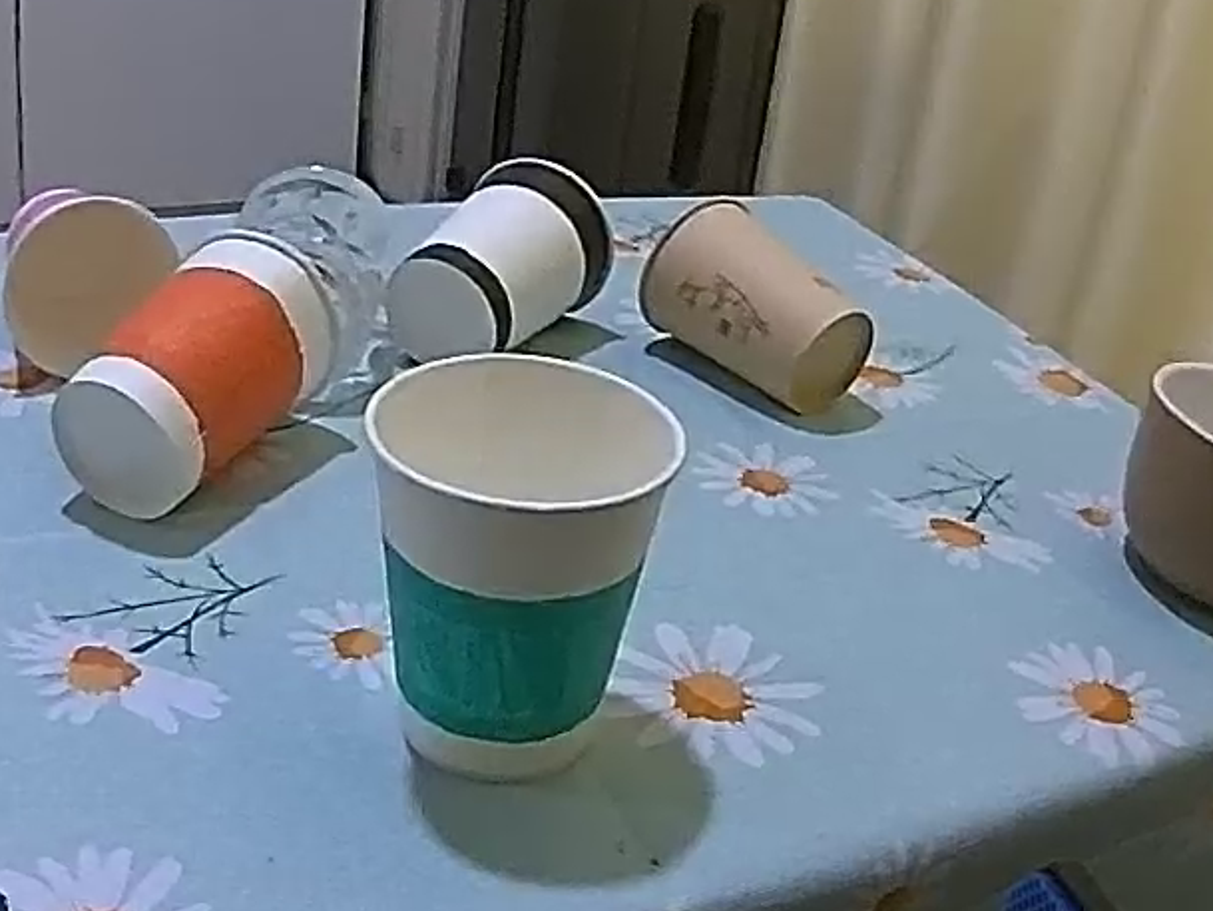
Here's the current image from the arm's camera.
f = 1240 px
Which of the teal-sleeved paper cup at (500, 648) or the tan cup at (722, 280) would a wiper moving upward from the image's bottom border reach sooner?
the teal-sleeved paper cup
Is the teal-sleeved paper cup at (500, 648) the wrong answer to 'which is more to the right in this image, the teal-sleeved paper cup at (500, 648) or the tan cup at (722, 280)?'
yes
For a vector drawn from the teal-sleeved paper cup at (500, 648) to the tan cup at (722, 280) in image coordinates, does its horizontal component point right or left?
right
